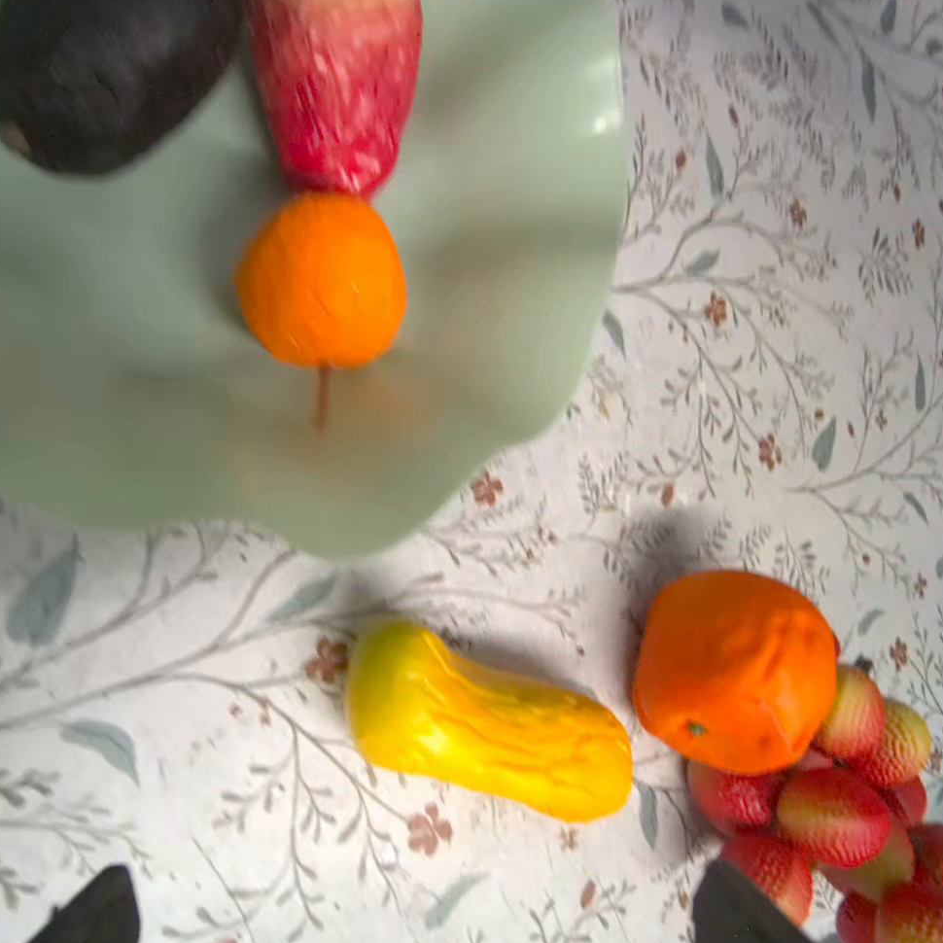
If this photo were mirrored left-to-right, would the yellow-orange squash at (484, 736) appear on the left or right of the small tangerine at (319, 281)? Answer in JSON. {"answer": "left"}
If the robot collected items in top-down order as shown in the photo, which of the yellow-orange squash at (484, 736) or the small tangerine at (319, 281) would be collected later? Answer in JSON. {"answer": "the yellow-orange squash"}
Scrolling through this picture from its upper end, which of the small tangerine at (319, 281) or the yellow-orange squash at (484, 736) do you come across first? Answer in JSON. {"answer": "the small tangerine"}
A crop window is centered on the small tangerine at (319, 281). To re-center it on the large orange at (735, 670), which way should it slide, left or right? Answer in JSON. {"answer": "right"}
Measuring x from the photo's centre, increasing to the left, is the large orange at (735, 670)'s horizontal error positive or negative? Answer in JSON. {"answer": "negative"}
